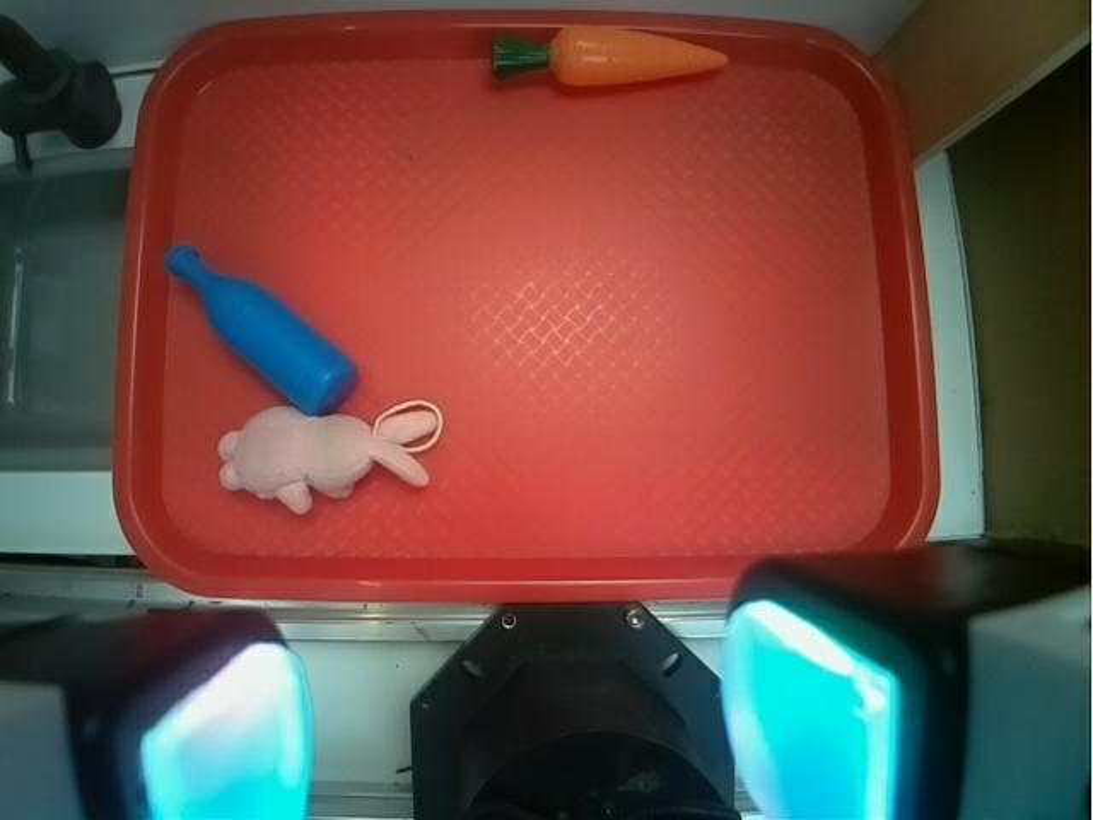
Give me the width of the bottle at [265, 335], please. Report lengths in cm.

3.2

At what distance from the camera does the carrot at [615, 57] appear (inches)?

11.1

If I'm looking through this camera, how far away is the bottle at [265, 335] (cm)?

25.5

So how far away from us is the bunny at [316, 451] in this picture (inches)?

9.8

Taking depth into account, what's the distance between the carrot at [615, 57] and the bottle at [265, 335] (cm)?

22.4

